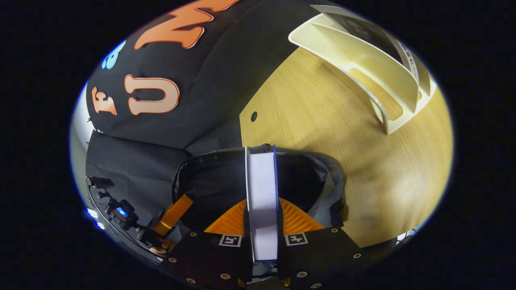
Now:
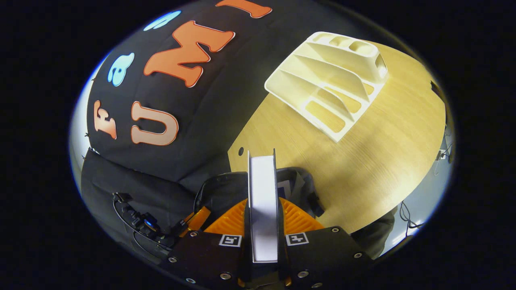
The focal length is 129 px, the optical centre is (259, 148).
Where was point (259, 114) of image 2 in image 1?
[278, 74]
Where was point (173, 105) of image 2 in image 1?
[170, 69]
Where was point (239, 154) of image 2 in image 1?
[252, 120]
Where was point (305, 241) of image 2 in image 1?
on the gripper
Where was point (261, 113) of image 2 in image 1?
[281, 73]
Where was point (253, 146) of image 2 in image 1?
[268, 111]
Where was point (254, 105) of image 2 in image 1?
[273, 63]
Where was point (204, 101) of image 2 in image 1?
[208, 59]
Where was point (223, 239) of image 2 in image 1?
on the gripper
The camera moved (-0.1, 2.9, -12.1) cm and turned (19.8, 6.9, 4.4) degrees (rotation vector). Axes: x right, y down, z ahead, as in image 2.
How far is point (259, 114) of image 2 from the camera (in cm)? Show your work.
In image 1: (278, 74)
Lens distortion: too large to triangulate
Estimated depth ≈ 70.9 cm
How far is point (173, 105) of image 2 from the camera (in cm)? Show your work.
In image 1: (170, 69)
Lens distortion: too large to triangulate
Estimated depth ≈ 50.6 cm
